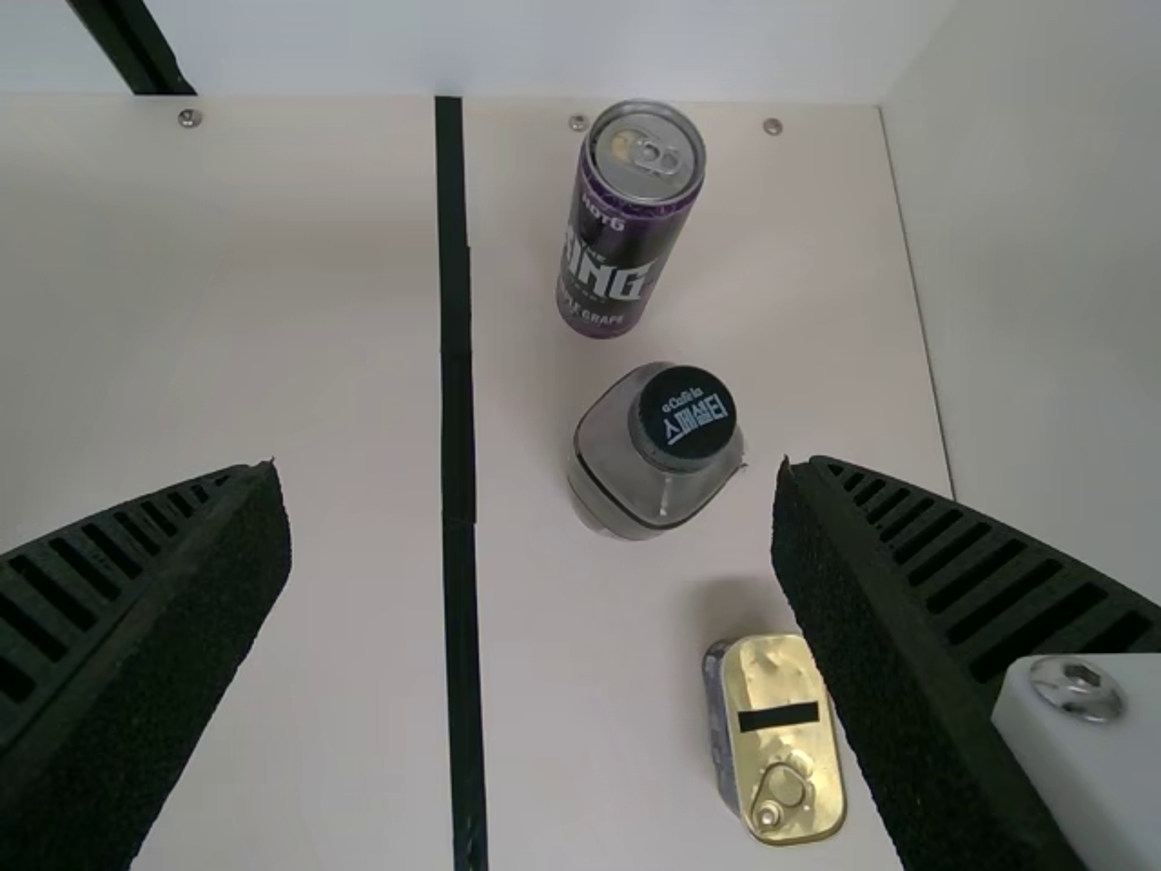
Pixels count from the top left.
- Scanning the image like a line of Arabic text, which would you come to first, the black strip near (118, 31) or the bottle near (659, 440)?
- The bottle.
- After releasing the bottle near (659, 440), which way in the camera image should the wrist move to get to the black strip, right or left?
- Left.
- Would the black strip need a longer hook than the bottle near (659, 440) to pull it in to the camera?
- Yes.
